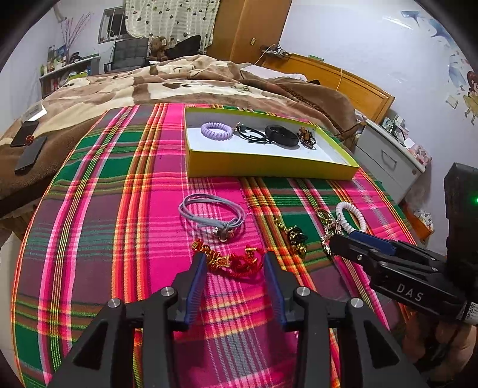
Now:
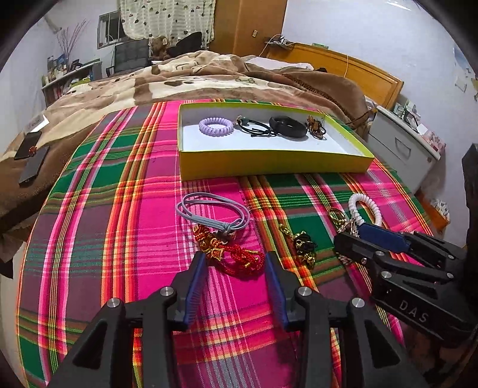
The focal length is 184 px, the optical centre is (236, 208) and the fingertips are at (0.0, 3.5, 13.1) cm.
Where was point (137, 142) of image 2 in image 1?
[143, 139]
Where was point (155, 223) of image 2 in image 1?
[165, 213]
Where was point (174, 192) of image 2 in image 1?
[181, 186]
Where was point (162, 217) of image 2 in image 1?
[171, 207]
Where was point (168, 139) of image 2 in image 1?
[172, 139]
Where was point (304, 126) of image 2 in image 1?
[296, 136]
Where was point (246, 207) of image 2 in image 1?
[244, 205]
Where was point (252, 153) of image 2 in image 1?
[251, 157]
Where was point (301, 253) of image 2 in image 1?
[294, 243]
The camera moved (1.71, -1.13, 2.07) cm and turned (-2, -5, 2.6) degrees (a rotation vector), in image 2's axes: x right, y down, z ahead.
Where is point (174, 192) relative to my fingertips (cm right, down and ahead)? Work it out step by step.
In image 1: (181, 186)
Lens distortion: small
With the camera's turn undone = (181, 186) rotated by (2, 5, -2.6) degrees = (197, 182)
Shift in x = 197 − 174 = 23 px
Pixels from centre = 197 − 236 = -39 px
Depth = (focal length × move right − pixels from centre × move ahead) ÷ shift = (184 × 1.71 − (-39) × 2.07) ÷ 23 = (314.64 − (-80.73)) ÷ 23 = 395.37 ÷ 23 = 17.2 cm
Right of the camera ≈ -6.1 cm
Down from the camera ≈ -1.6 cm
From the fingertips = (right, down, depth) − fingertips = (-6.1, -1.6, 17.2) − (0.0, 3.5, 13.1) = (-6.1, -5.1, 4.1) cm
Is that point where the fingertips would close? no
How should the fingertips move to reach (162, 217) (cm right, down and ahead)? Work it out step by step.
In image 1: (171, 207)
Lens distortion: too large to triangulate
Depth ≈ 14.6 cm
Right of the camera ≈ -6.3 cm
Down from the camera ≈ 0.7 cm
From the fingertips = (right, down, depth) − fingertips = (-6.3, 0.7, 14.6) − (0.0, 3.5, 13.1) = (-6.3, -2.8, 1.5) cm
Is that point where the fingertips would close? no
